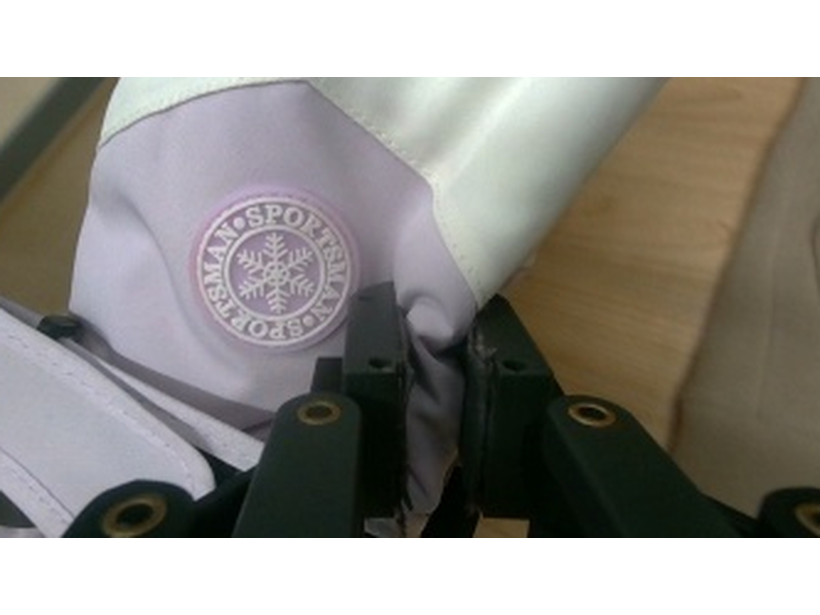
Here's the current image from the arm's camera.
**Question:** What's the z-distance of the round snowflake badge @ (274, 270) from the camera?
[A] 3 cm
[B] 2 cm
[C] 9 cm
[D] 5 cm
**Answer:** C

